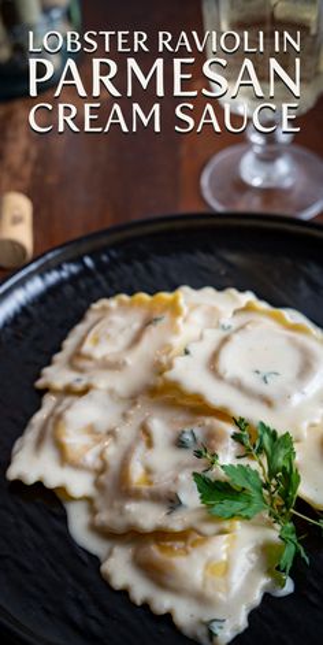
<question>Width of the ravioli pasta square near [158, 469] please. Don't use digits.</question>
<answer>fifty-seven millimetres</answer>
<question>Give the depth of the ravioli pasta square near [158, 469] relative to the camera. Don't use digits.</question>
<answer>six hundred fifty-one millimetres</answer>
<question>Estimate how far from the lens the wine glass stem near [267, 159] is. Don't use digits.</question>
<answer>eight hundred eighty-one millimetres</answer>
